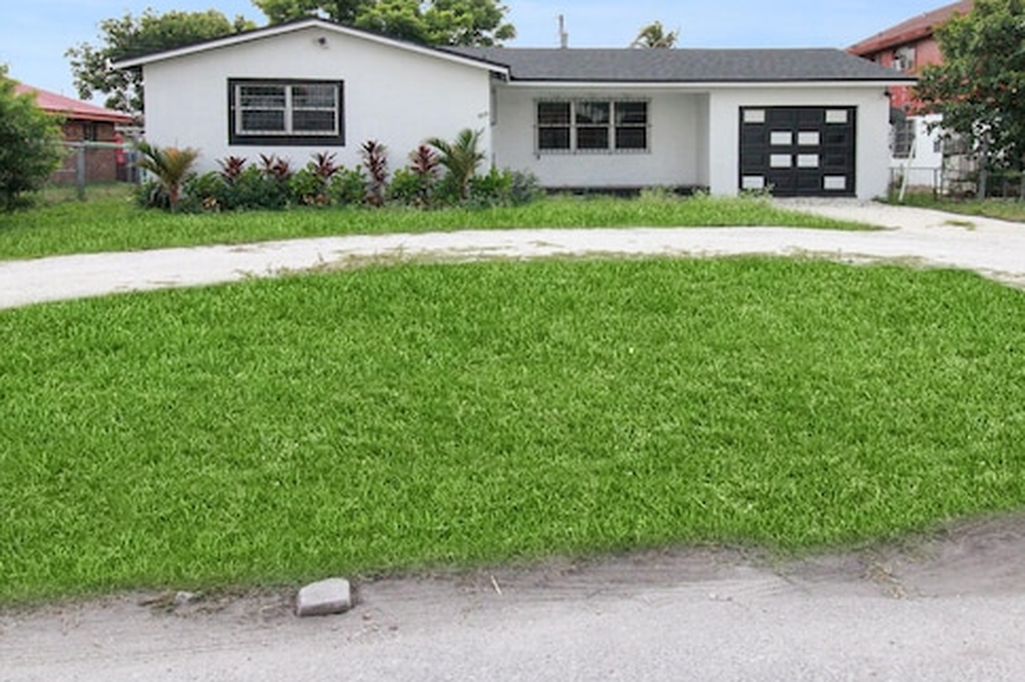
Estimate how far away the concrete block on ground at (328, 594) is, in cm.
382.8
